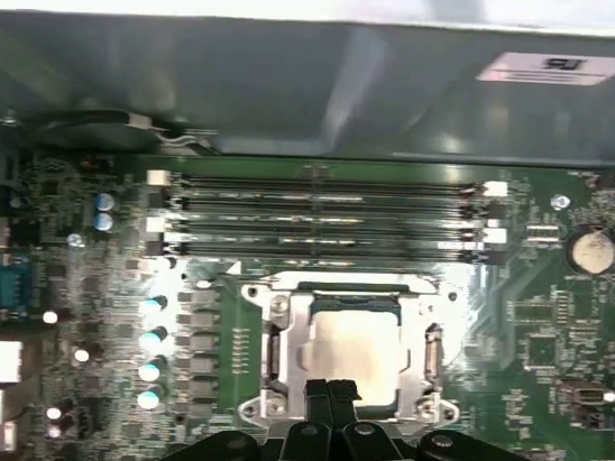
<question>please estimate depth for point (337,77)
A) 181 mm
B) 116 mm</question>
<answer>B) 116 mm</answer>
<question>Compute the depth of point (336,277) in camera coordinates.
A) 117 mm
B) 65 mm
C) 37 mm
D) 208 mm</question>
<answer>D) 208 mm</answer>
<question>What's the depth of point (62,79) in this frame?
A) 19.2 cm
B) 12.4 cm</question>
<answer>B) 12.4 cm</answer>
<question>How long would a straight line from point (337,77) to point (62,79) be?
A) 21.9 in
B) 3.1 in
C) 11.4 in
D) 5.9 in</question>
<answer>B) 3.1 in</answer>
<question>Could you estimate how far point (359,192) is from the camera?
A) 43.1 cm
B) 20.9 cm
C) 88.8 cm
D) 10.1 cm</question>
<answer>B) 20.9 cm</answer>
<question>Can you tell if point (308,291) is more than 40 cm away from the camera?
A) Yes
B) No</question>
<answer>B) No</answer>
